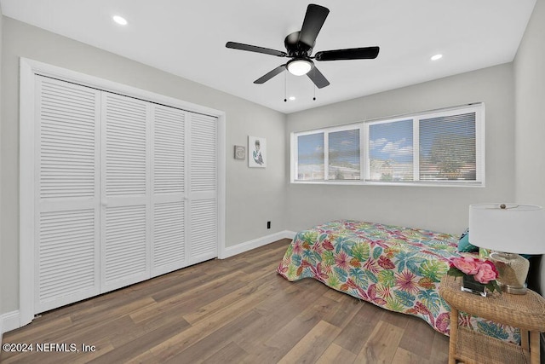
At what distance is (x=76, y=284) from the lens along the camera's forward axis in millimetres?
2260

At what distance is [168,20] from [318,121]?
292cm

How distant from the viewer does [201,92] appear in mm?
3238

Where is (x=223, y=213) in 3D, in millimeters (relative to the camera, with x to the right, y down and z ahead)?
(-765, 492, 3531)

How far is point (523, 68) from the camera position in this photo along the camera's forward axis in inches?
83.4

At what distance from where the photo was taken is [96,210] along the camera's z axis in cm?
238

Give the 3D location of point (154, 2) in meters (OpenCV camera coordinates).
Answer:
(-0.90, -1.38, 1.73)

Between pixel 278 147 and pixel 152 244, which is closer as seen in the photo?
pixel 152 244

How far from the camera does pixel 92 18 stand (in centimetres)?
191

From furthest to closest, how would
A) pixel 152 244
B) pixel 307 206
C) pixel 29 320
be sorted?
pixel 307 206
pixel 152 244
pixel 29 320

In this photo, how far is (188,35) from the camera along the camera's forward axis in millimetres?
2131

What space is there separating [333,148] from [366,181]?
85 centimetres

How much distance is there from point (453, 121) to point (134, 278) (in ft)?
14.5

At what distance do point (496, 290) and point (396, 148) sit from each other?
242cm

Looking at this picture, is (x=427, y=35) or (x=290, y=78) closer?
(x=427, y=35)

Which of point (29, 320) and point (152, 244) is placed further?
point (152, 244)

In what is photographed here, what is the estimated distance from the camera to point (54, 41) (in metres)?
2.09

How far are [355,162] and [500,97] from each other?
1845 millimetres

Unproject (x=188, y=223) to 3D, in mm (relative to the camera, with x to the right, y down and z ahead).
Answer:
(-1181, 587, 3182)

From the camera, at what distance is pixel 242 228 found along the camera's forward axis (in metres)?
3.86

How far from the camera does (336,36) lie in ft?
6.93

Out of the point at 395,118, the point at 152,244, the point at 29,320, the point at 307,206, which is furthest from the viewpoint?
the point at 307,206

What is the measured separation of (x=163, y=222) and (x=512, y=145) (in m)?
4.22
